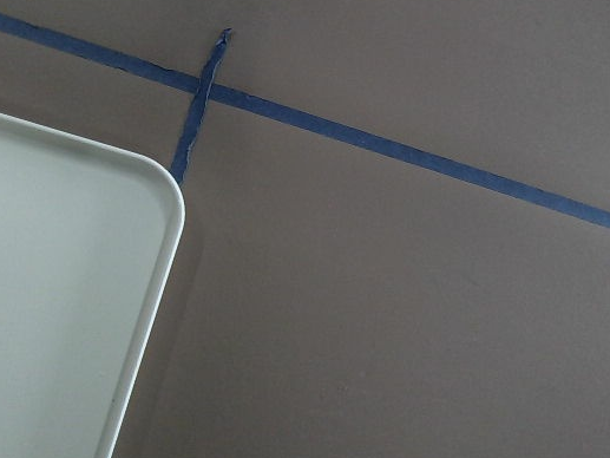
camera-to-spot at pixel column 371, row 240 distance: 33 cm
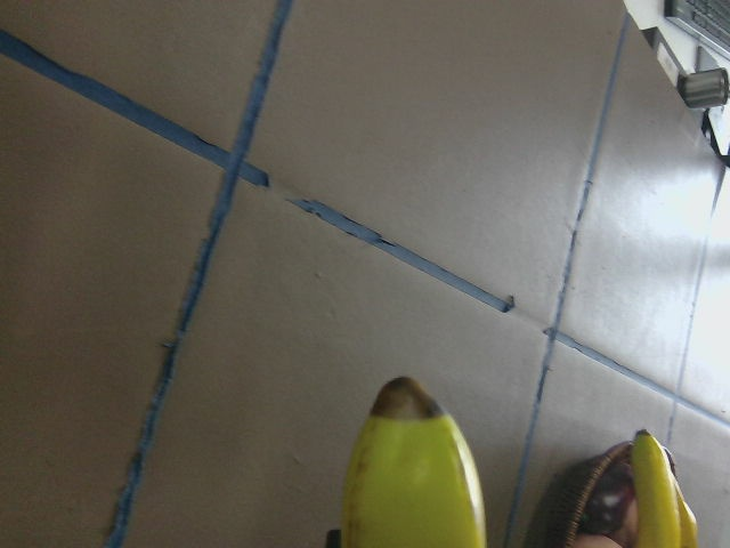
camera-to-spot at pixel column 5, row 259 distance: 23 cm
